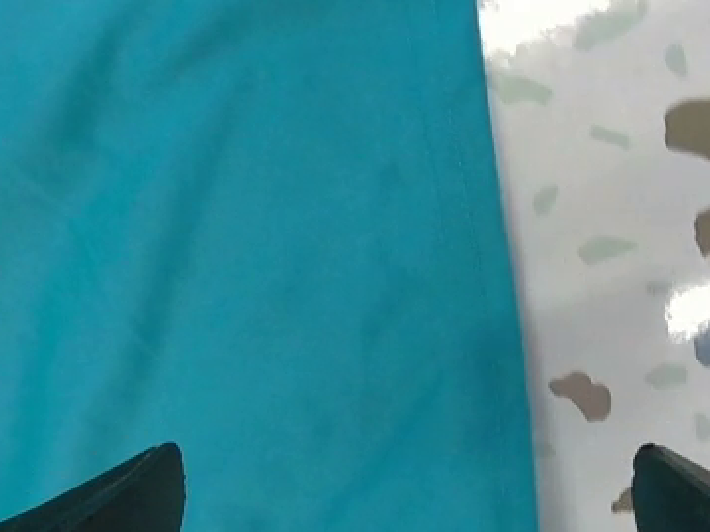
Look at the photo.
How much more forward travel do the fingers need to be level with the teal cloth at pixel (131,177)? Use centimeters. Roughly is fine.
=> 11 cm
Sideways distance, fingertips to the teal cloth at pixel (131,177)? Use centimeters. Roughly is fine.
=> left: 8 cm
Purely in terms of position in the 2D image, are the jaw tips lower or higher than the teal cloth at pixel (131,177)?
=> lower
